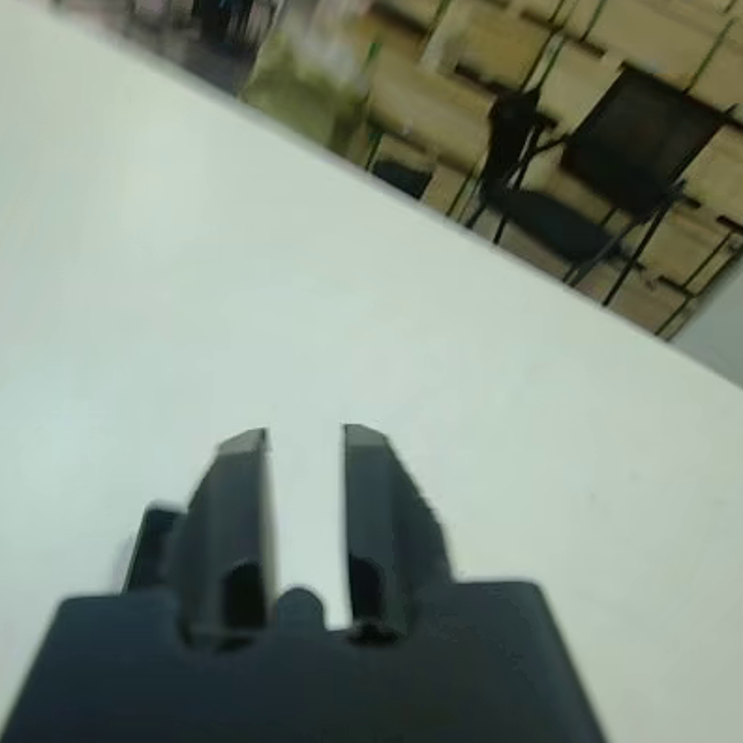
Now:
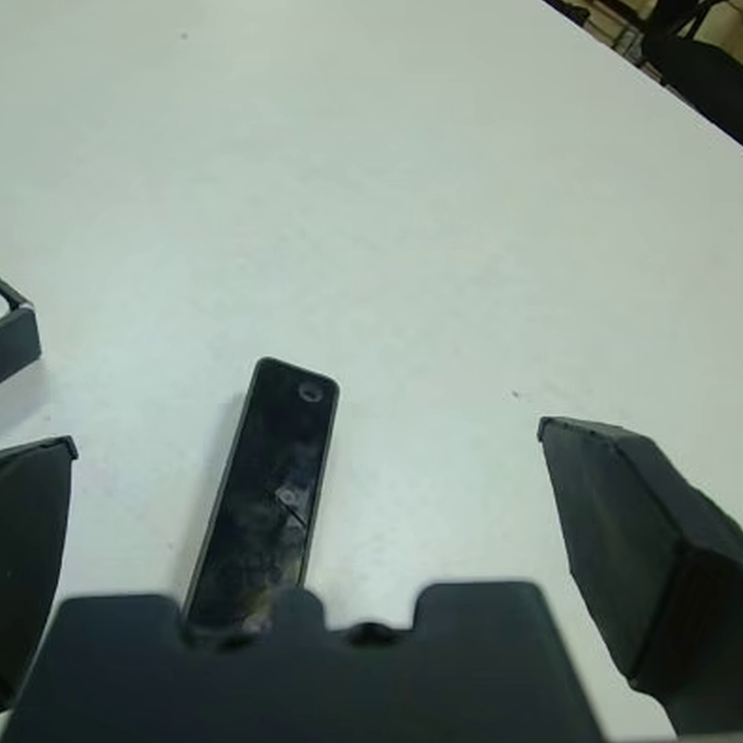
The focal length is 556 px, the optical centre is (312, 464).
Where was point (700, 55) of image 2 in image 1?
[528, 200]
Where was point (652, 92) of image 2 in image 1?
[472, 245]
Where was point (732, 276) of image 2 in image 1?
[550, 385]
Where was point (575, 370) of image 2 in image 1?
[424, 477]
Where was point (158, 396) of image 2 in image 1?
[56, 545]
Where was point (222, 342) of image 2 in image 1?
[114, 490]
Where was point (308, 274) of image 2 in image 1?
[189, 424]
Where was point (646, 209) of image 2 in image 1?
[473, 339]
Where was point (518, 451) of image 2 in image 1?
hidden
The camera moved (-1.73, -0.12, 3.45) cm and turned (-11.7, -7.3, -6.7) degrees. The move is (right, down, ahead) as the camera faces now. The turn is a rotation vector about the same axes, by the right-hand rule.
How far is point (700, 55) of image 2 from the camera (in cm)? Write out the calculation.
In image 1: (528, 200)
Lens distortion: too large to triangulate
Depth ≈ 160.5 cm
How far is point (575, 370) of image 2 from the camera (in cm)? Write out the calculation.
In image 1: (424, 477)
Lens distortion: small
Without the rotation = (424, 477) rotated by (11.7, 7.3, 6.7) degrees = (507, 379)
Disparity in x = 507 − 575 = -68 px
Pixels from centre = 507 − 312 = 195 px
Depth = (focal length × move right − pixels from centre × move ahead) / disparity = (556 × (-1.73) − 195 × 3.45) / (-68) = (-961.88 − 672.75) / (-68) = -1634.63 / (-68) = 24.0 cm
